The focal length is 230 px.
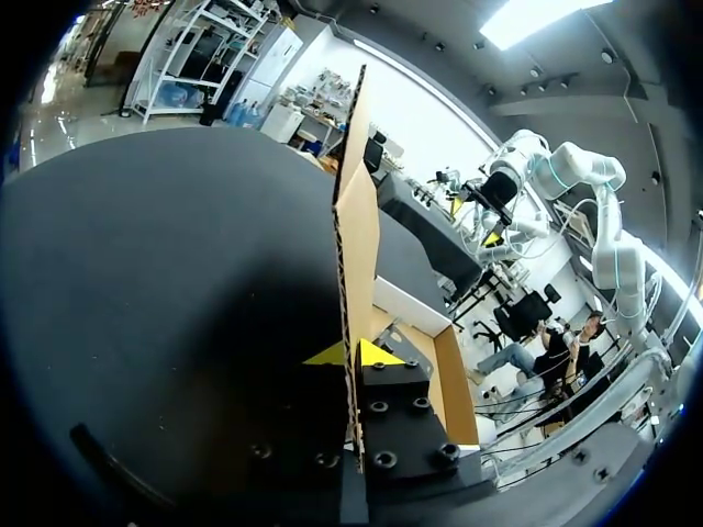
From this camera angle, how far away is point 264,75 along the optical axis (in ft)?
9.260

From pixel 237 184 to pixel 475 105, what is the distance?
501.5cm

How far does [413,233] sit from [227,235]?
1.107 m

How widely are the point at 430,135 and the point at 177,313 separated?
5.005 metres

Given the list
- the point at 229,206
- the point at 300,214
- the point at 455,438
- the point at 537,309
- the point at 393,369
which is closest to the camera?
the point at 393,369

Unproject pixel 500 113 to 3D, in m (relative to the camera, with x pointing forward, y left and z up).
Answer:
(3.176, -2.837, 2.788)

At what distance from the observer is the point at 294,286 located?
239mm

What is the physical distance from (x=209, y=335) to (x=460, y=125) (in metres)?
5.240

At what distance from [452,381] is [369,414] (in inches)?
9.39

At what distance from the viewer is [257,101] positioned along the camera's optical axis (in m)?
3.254

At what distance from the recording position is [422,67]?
127.95 inches

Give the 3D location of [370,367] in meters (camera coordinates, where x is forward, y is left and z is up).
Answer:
(0.084, -0.007, -0.043)

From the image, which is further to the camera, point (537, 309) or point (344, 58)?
point (344, 58)

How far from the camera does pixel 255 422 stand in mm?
113

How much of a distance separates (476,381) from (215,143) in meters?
2.450

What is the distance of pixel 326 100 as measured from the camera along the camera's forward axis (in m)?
4.010

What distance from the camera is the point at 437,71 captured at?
10.629ft

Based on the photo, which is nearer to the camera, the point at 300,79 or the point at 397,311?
the point at 397,311

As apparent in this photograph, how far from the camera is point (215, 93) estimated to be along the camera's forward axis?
7.508 ft

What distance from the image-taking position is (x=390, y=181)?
65.99 inches

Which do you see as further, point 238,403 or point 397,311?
point 397,311

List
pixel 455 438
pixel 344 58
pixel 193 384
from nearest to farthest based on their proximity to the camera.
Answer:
1. pixel 193 384
2. pixel 455 438
3. pixel 344 58

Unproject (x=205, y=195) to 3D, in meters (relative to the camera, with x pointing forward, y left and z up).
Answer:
(0.247, 0.189, 0.079)
